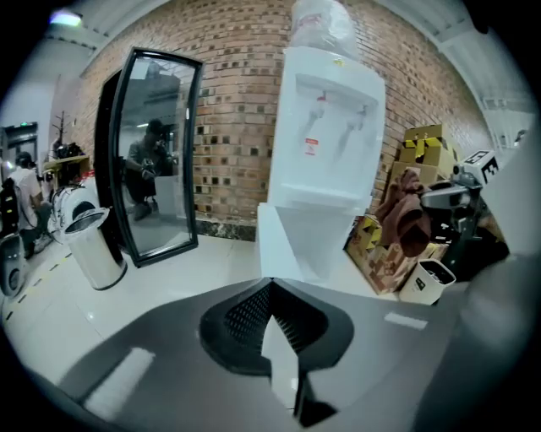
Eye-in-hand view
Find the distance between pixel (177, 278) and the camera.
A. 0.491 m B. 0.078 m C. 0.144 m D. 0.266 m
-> A
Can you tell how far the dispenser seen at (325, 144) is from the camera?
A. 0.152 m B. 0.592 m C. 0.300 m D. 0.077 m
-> C
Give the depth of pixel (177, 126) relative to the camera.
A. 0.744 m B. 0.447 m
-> B
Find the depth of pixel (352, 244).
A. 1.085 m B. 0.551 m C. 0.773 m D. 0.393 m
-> C
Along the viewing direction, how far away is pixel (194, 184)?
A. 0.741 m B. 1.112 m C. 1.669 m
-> A
